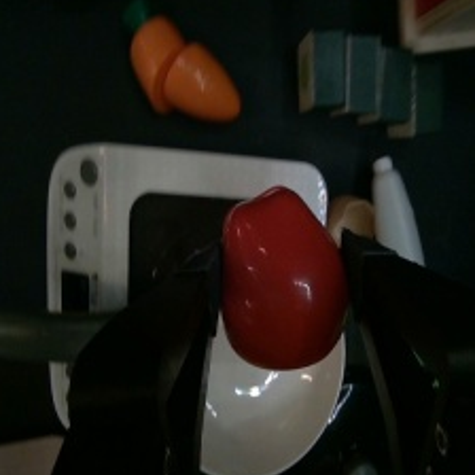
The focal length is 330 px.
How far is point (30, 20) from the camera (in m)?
0.203
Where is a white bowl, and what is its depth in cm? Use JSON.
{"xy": [257, 423], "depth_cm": 21.9}
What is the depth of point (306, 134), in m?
0.237
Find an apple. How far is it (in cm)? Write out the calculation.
Position in the image: (285, 306)
Endpoints: (223, 277), (344, 277)
Size in pixels = 344 - 223 = 121 px
Actual size ~ 4.5 cm
Depth = focal length * actual size / size in pixels = 330 * 4.5 / 121 = 12.3 cm
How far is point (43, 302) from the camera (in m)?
0.217
